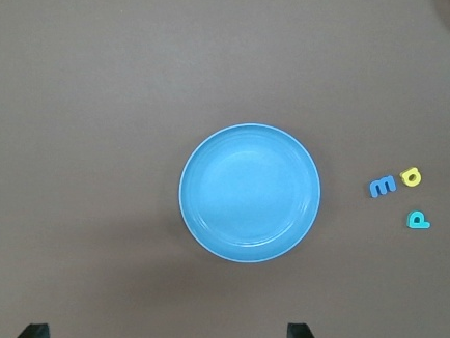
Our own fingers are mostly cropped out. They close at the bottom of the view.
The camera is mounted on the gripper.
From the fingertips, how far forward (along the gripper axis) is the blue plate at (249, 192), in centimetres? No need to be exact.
42
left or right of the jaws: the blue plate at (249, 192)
right
